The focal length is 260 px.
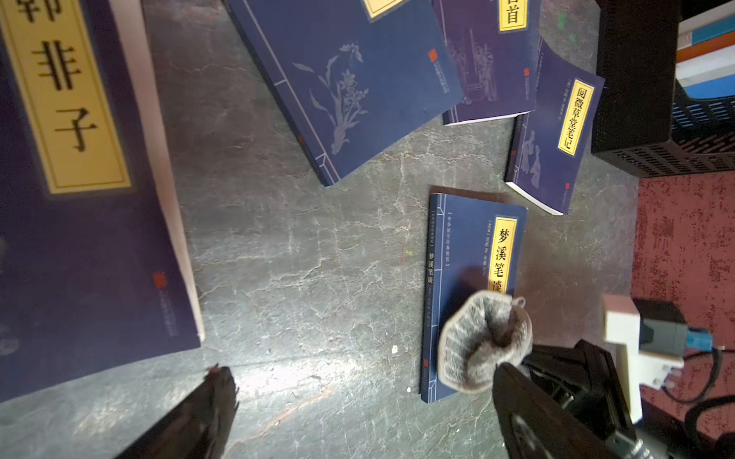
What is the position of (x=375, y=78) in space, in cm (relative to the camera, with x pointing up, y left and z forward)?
(10.6, -0.6, 19.7)

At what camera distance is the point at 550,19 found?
0.367m

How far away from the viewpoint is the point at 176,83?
0.149 metres

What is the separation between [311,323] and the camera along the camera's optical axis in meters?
0.196

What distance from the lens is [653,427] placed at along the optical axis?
0.225 meters

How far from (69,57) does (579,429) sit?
0.204 metres

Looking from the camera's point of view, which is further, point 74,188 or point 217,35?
point 217,35

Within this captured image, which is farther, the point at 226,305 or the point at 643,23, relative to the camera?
the point at 643,23

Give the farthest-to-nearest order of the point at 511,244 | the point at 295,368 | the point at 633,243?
1. the point at 633,243
2. the point at 511,244
3. the point at 295,368

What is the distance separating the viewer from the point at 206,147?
15.8cm

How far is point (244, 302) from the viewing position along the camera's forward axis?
17.2 cm

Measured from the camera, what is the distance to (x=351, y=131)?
0.195 m

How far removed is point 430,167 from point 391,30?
112 millimetres

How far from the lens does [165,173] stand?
123mm

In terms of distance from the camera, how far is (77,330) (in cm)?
11.4

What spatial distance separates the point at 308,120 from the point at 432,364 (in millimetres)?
228

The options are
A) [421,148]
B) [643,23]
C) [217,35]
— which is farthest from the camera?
[643,23]

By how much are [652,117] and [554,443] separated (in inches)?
20.81

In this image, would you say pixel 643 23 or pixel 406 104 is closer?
pixel 406 104

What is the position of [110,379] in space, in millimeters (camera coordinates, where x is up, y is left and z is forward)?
(-75, 137, 138)

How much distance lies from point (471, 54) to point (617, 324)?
10.27 inches

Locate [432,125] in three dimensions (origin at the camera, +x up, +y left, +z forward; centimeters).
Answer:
(9.5, -6.3, 25.6)

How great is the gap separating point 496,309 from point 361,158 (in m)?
0.188
